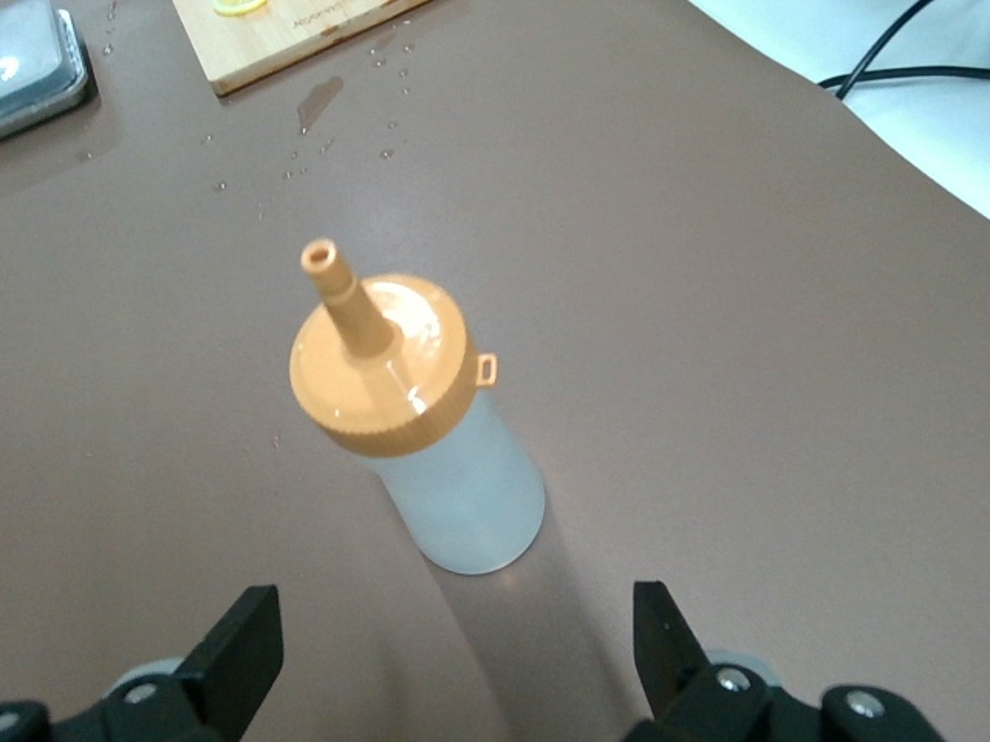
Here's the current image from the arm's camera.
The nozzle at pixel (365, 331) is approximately ten millimetres in width.
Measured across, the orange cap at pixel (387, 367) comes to fifty-five millimetres.
